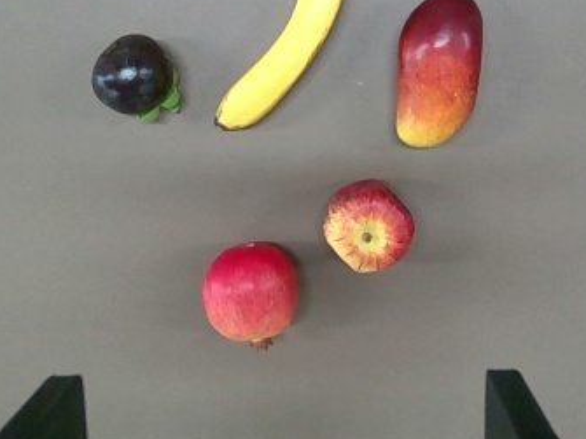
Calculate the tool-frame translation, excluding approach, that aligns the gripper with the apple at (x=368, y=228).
0.04 meters right; 0.04 meters down.

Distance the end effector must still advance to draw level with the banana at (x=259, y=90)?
0.36 meters.

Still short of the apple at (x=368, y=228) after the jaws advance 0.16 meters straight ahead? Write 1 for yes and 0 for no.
1

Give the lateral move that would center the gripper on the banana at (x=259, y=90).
0.05 meters left.

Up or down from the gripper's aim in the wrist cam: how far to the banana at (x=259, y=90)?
0.06 meters up.

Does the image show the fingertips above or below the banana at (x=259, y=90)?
Below.

